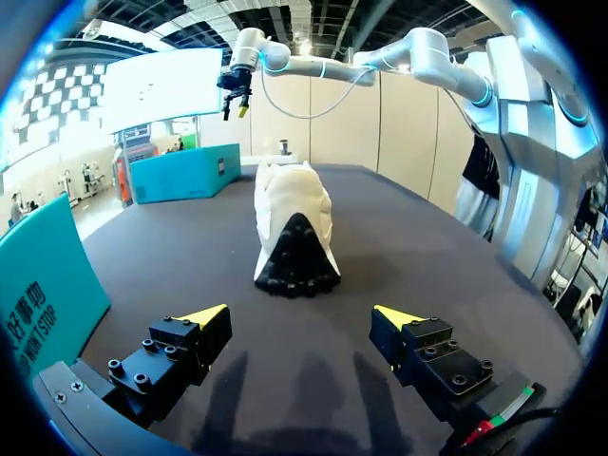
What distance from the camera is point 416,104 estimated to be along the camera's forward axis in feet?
5.71

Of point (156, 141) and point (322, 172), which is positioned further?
point (156, 141)

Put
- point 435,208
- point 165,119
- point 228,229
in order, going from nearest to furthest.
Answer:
point 228,229
point 435,208
point 165,119

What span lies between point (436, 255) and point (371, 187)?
0.41m

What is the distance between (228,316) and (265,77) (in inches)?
106.45

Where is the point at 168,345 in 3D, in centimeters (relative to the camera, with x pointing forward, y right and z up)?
(5.8, -5.4, -4.5)

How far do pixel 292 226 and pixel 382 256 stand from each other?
15.8 cm

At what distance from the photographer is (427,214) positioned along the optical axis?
16.75 inches

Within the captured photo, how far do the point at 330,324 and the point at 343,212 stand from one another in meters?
0.29

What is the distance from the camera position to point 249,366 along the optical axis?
0.407 ft

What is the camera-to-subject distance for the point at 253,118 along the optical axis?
2227 mm

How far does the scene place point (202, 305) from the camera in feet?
0.58

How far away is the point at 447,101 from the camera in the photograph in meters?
1.59

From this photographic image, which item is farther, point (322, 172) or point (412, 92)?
point (412, 92)

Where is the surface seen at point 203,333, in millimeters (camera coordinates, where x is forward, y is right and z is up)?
(77, -46, -47)

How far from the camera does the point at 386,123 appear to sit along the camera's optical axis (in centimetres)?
193.3

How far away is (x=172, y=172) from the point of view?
18.42 inches

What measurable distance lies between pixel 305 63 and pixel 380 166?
1.85 m

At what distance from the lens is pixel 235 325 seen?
6.28 inches

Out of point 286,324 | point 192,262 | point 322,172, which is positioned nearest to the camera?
point 286,324

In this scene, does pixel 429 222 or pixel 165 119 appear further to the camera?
pixel 165 119

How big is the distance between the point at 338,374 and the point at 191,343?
10.8 centimetres

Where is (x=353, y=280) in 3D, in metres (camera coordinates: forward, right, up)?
(0.219, 0.059, -0.055)
